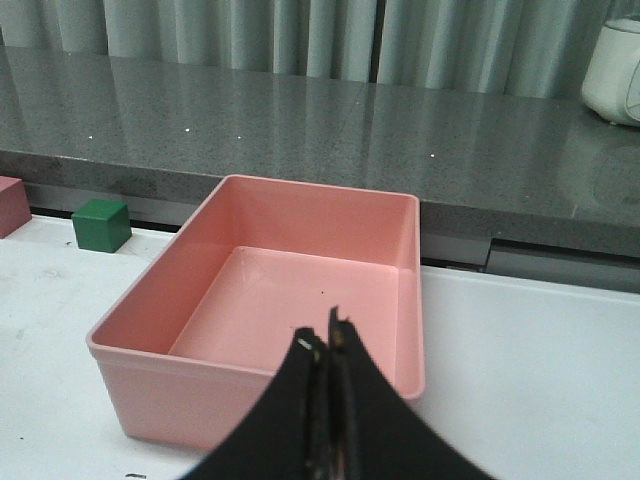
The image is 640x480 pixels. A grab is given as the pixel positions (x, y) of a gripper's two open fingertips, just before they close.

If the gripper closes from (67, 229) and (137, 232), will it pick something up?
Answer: Yes

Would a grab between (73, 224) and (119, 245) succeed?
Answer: Yes

